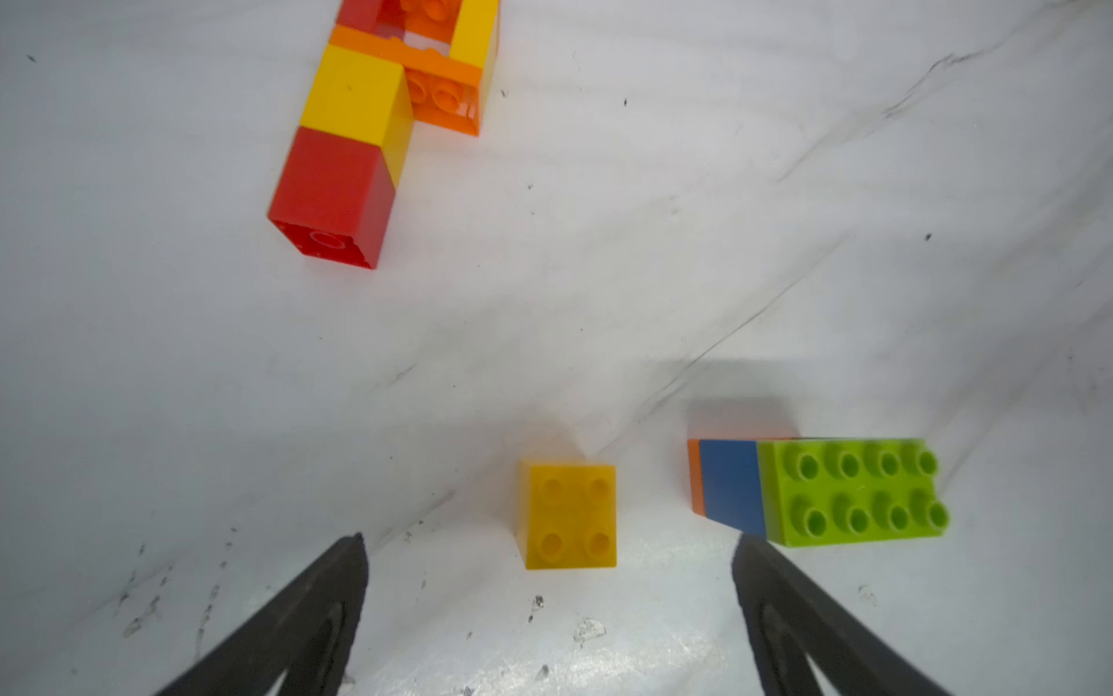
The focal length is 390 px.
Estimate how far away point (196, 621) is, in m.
0.14
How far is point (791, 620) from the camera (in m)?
0.07
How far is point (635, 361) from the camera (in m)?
0.19
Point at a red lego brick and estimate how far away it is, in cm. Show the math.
Position in the image: (334, 196)
Opposite edges: (317, 257), (348, 139)
Size in pixels = √((348 - 317)² + (257 - 139)²) = 122 px
True size ≈ 4.8 cm
Depth = focal length · true size / size in pixels = 390 · 4.8 / 122 = 15.3 cm
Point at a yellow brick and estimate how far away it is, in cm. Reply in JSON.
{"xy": [566, 491], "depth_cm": 13.3}
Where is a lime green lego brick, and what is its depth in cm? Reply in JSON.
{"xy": [844, 491], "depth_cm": 13.4}
